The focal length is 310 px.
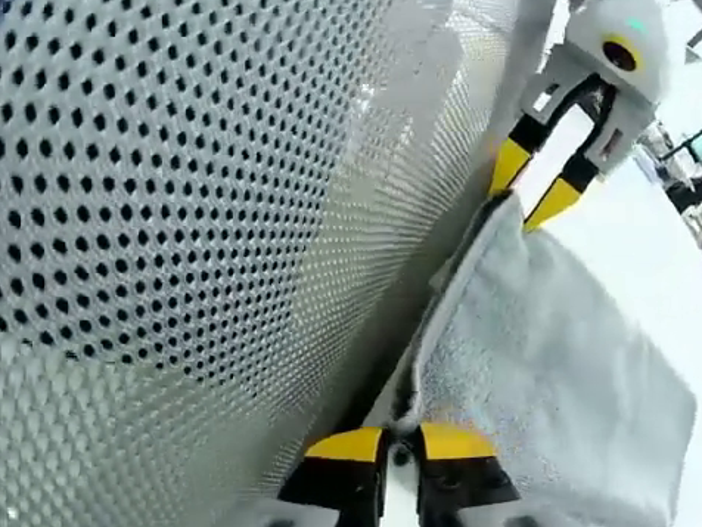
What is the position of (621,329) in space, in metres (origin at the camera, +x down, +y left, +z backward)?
(0.049, -0.212, -0.173)

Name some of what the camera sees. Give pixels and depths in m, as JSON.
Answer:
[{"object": "desk", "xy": [640, 223], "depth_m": 0.305}]

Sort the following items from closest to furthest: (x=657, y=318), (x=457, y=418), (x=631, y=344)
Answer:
(x=457, y=418), (x=631, y=344), (x=657, y=318)

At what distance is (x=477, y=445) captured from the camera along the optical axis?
0.080m

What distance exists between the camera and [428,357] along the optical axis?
129 mm

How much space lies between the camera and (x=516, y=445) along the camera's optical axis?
122mm

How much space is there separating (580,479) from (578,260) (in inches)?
6.44

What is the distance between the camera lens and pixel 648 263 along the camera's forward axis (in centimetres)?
26.2

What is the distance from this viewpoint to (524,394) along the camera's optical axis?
132 millimetres

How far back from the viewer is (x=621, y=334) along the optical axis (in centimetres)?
17.0

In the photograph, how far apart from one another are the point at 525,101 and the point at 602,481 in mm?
262

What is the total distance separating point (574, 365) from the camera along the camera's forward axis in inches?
5.86

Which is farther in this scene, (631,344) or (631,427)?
(631,344)

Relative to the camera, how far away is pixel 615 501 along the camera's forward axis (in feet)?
0.331

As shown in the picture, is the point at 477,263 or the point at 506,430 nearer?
the point at 506,430

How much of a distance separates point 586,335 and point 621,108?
15.8 cm

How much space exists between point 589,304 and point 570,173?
95mm

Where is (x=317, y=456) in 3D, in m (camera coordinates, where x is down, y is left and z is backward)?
(0.057, 0.011, -0.079)
